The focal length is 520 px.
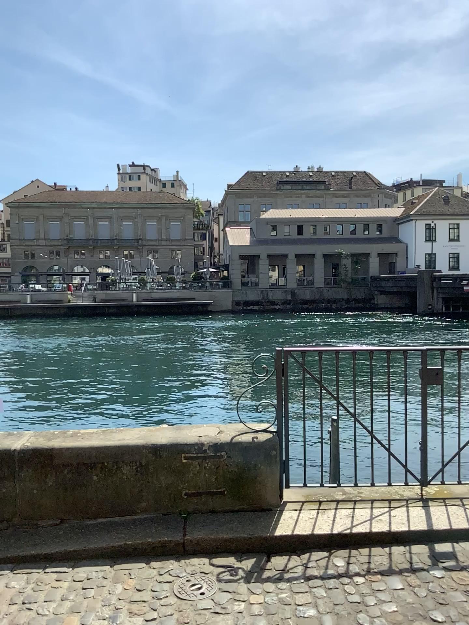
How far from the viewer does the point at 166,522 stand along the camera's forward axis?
3281 mm

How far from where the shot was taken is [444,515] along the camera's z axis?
3.22 m

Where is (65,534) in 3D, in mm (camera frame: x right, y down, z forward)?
(-1044, 1380, 3203)

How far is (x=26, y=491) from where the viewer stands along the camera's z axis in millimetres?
3354

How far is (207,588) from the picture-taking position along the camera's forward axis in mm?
2635

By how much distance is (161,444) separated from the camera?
135 inches

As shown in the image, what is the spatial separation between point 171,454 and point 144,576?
793 mm

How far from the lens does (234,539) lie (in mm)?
3074

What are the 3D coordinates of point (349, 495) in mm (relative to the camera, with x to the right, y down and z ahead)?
(787, 1279, 3596)

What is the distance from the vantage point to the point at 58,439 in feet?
11.2

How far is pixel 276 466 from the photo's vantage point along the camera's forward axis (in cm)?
347

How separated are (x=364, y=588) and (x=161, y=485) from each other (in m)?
1.41

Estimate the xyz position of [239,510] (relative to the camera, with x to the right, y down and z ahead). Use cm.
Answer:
(3, 131, 341)

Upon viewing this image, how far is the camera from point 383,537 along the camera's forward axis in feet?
10.0
